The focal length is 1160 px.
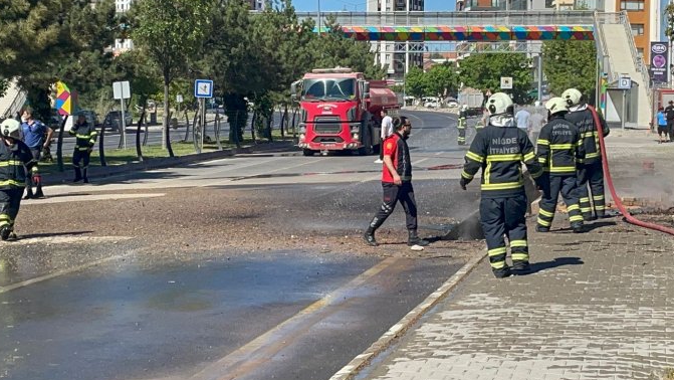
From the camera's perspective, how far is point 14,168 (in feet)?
51.3

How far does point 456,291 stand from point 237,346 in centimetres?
248

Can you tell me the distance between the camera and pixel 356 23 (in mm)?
79492

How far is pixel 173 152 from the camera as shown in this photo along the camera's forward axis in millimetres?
39701

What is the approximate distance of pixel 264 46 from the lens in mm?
48634

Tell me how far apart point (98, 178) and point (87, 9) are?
1571 centimetres

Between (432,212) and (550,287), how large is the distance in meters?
8.49

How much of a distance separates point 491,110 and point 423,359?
4354mm

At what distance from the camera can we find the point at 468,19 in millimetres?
77270

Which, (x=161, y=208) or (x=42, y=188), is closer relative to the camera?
(x=161, y=208)

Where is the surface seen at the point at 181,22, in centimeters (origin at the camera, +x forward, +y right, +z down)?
(3925, -525, -565)

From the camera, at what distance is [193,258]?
13.6 metres

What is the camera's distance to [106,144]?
47208 millimetres

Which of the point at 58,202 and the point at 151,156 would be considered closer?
the point at 58,202

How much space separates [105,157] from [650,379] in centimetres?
3244

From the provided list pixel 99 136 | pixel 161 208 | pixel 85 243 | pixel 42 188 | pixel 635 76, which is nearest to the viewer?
pixel 85 243

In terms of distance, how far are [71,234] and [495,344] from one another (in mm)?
9562

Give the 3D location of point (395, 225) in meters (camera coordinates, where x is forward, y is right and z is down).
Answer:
(17.07, 0.86, 0.52)

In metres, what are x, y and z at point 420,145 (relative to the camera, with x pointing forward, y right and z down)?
(47.13, 3.39, -1.81)

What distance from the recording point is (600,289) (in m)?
10.3

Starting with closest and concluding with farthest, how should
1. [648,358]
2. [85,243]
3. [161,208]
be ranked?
[648,358]
[85,243]
[161,208]

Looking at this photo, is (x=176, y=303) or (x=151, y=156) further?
(x=151, y=156)

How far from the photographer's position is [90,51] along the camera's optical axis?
4572 cm
